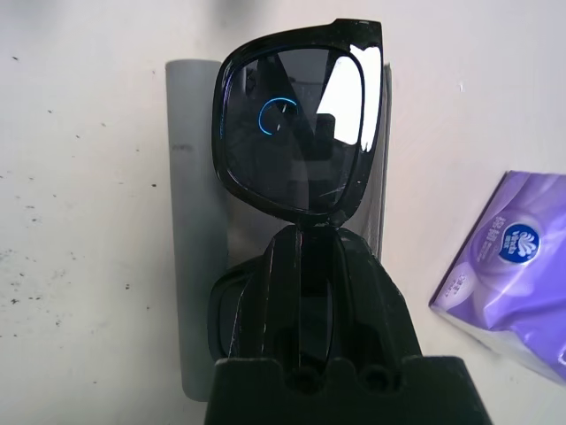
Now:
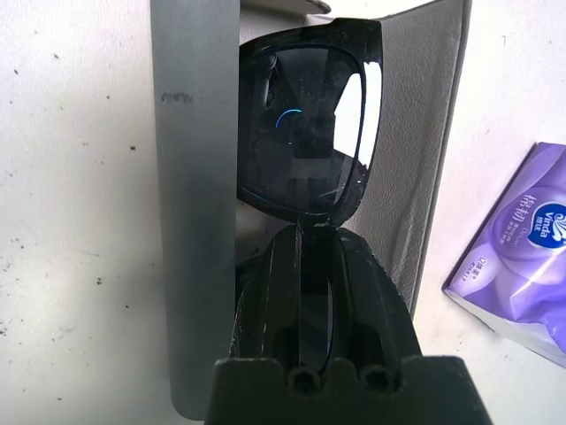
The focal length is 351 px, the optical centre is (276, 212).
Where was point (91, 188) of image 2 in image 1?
[124, 214]
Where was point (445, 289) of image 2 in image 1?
[431, 305]
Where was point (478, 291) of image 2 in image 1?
[459, 305]
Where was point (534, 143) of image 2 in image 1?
[505, 172]
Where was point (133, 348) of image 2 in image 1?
[152, 343]
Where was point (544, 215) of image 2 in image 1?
[511, 234]
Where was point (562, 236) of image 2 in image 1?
[526, 252]
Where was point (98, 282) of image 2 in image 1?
[127, 287]
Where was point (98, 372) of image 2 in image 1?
[125, 362]
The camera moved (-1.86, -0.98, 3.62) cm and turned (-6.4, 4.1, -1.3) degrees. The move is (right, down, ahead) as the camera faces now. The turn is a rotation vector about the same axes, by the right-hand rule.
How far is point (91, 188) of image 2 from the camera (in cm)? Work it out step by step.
Match in image 1: (124, 214)
Lens distortion: small
Corrected for the turn = (124, 214) rotated by (6.4, -4.1, 1.3) degrees = (93, 170)
Shift in y = 170 − 188 = -18 px
Pixels from centre = 170 − 212 = -42 px
Depth = (focal length × move down − pixels from centre × move ahead) / shift = (351 × (-0.98) − (-42) × 3.62) / (-18) = (-343.98 − (-152.04)) / (-18) = -191.94 / (-18) = 10.7 cm
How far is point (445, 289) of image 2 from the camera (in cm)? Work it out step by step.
Match in image 1: (431, 305)
Lens distortion: small
Corrected for the turn = (431, 305) rotated by (6.4, -4.1, 1.3) degrees = (397, 265)
Shift in x = 397 − 445 = -48 px
Pixels from centre = 397 − 276 = 121 px
Depth = (focal length × move right − pixels from centre × move ahead) / shift = (351 × (-1.86) − 121 × 3.62) / (-48) = (-652.86 − 438.02) / (-48) = -1090.88 / (-48) = 22.7 cm
